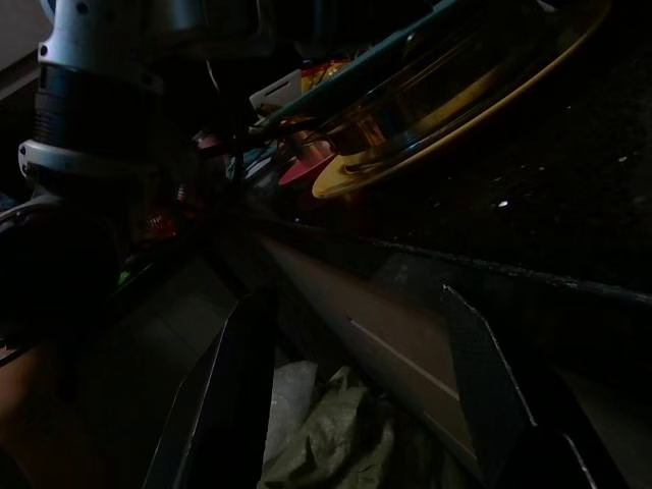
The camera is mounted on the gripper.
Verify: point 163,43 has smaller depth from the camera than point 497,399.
no
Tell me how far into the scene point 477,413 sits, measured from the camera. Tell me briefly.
The z-distance from the camera to point 477,413 is 8.1 centimeters.
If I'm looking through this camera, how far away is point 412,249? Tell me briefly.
The distance between the lens and point 412,249 is 16.4 centimeters.
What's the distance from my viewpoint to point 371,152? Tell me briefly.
In this image, the depth of point 371,152 is roughly 23.6 centimeters.
